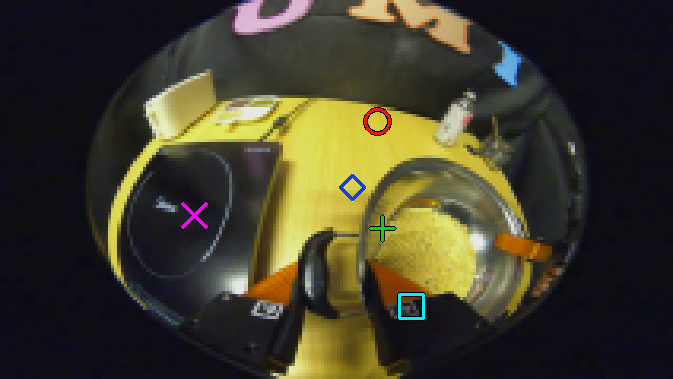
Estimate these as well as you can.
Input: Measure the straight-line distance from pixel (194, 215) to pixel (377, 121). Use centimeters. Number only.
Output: 41.5
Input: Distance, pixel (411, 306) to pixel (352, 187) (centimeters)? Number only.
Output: 19.5
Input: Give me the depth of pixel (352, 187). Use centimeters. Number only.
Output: 24.0
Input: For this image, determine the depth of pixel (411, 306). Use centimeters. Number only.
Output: 6.1
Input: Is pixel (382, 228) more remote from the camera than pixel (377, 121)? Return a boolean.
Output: False
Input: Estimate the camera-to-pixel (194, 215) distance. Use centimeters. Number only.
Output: 13.2
